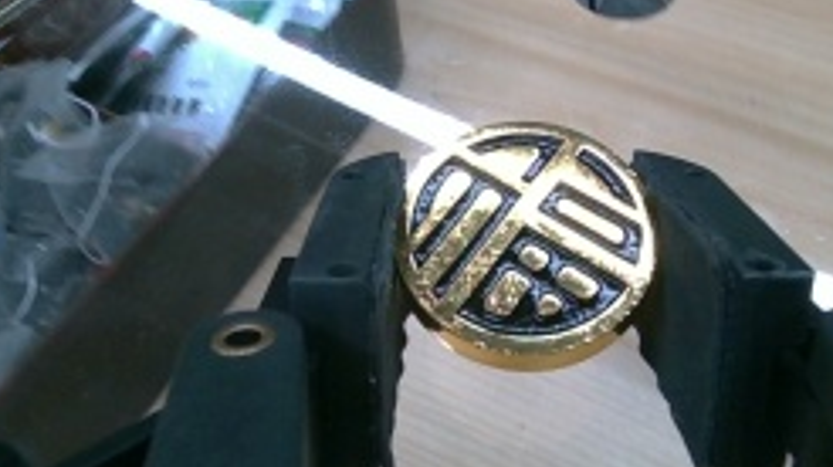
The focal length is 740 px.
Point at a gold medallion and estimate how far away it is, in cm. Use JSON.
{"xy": [526, 228], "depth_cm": 9.0}
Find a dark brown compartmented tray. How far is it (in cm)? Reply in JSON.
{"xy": [82, 387], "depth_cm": 20.1}
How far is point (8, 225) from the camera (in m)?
0.222
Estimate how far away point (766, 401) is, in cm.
7.5
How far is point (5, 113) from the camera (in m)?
0.241
